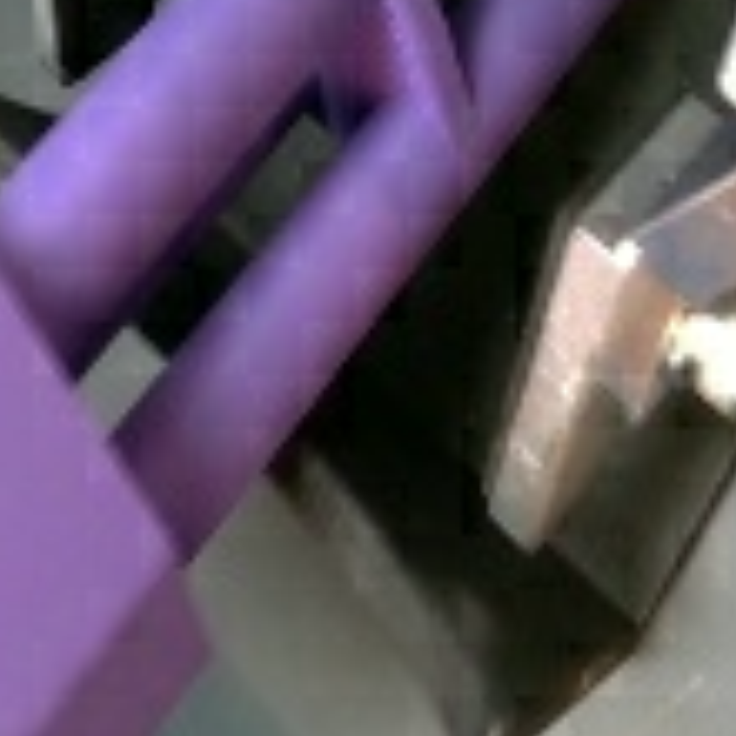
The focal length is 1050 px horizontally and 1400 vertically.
pixel 56,357 camera range	0.111 metres.
pixel 525,732 camera range	0.119 metres.
pixel 364,117 camera range	0.147 metres.
pixel 465,103 camera range	0.140 metres.
pixel 618,130 camera range	0.175 metres.
pixel 331,30 camera range	0.126 metres.
